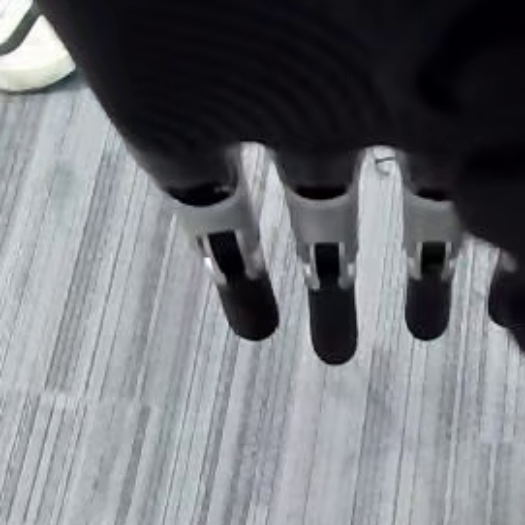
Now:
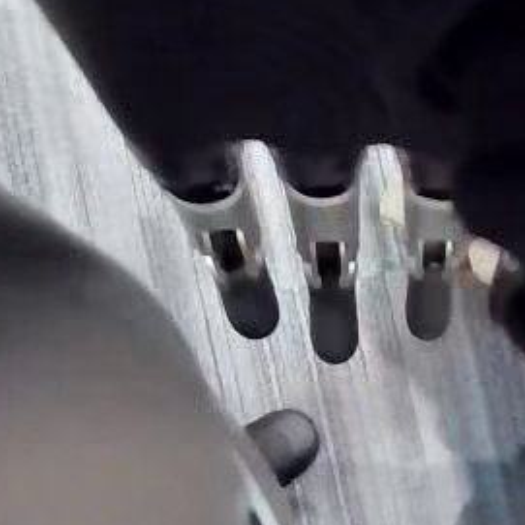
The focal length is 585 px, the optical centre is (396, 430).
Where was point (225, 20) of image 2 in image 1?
on the gripper
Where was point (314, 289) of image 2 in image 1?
on the gripper
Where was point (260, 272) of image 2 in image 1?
on the gripper
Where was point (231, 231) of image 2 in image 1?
on the gripper
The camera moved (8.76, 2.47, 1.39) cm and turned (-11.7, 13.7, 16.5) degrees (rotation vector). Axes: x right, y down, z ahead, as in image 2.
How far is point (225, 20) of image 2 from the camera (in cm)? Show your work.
Same point in image 1: it moves with the camera, so can't triangulate
Depth by eye ≈ 6.6 cm
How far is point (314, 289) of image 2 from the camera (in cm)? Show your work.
Same point in image 1: it moves with the camera, so can't triangulate
Depth by eye ≈ 16.3 cm
